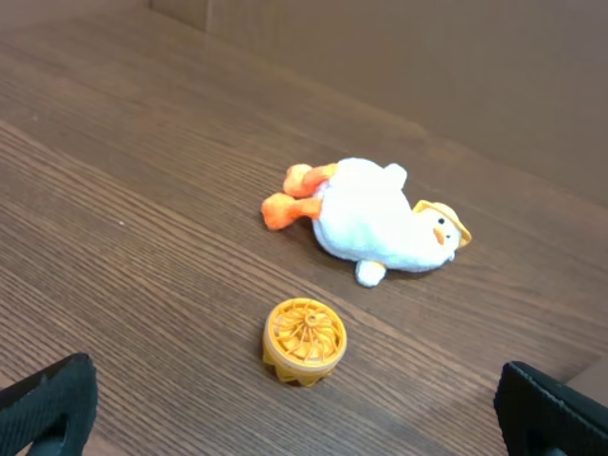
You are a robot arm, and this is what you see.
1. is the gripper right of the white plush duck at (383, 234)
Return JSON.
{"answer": false}
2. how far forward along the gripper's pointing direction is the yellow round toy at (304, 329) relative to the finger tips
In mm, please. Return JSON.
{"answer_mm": 127}
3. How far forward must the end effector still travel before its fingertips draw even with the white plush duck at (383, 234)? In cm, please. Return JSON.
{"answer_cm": 20.6}
